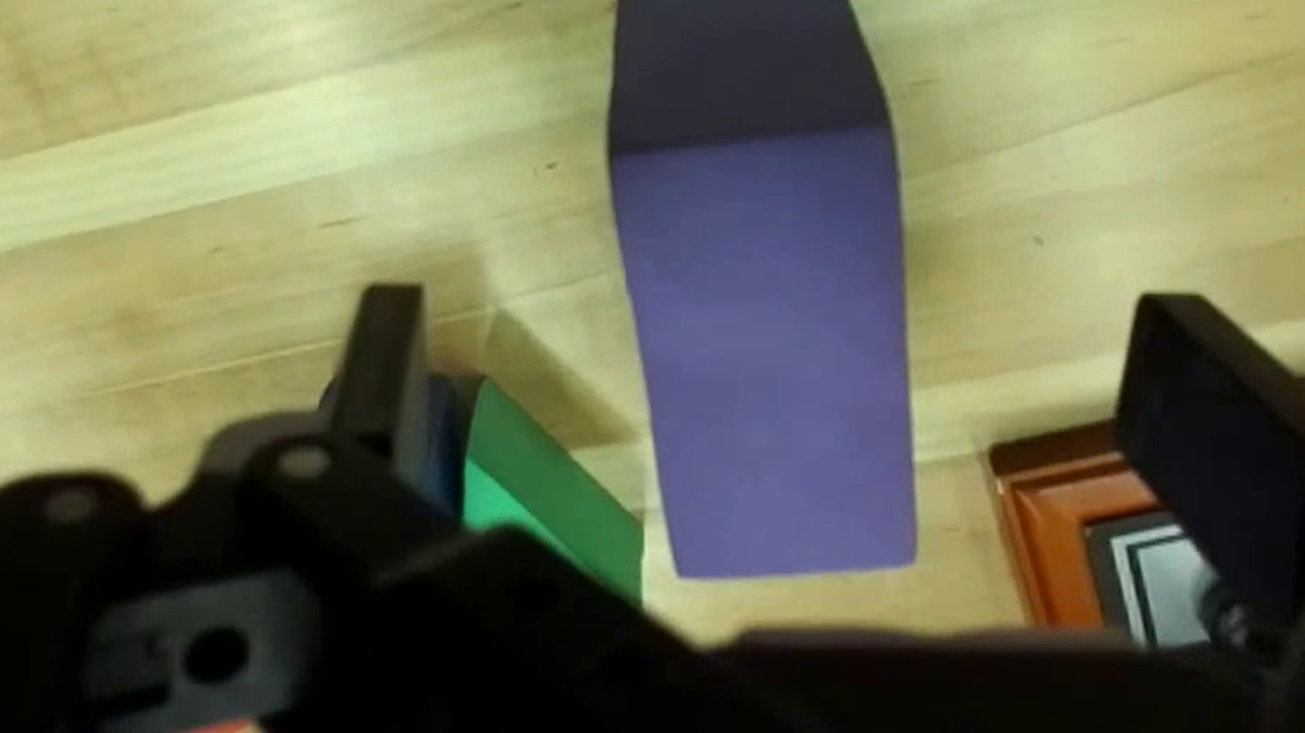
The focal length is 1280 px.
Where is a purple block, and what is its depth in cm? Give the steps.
Position in the image: (769, 267)
Endpoints: (624, 274), (902, 253)
Size in pixels = √((902 − 624)² + (274 − 253)²) = 279 px
Actual size ≈ 3.6 cm
Distance = focal length × actual size ÷ size in pixels = 1280 × 3.6 ÷ 279 = 16.5 cm
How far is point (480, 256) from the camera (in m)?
0.350
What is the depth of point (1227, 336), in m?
0.144
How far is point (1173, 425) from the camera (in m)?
0.149
